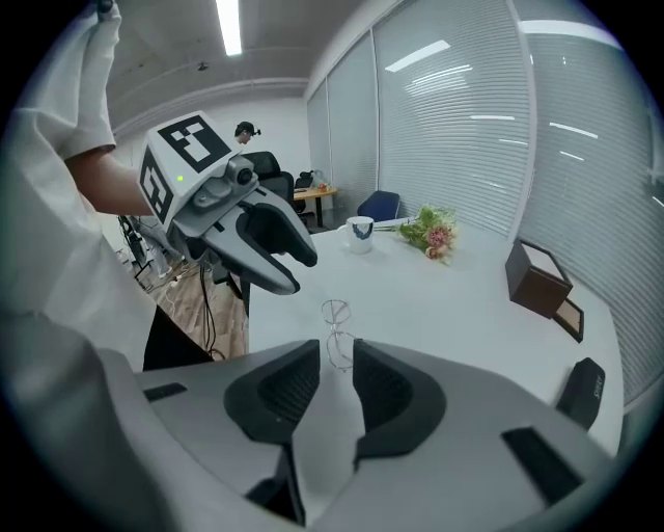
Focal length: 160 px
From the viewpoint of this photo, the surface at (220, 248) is 4.4 inches away.
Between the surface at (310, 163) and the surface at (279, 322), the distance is 138.0 inches.
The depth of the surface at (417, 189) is 37.7 inches.
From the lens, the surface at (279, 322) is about 10.1 inches away.
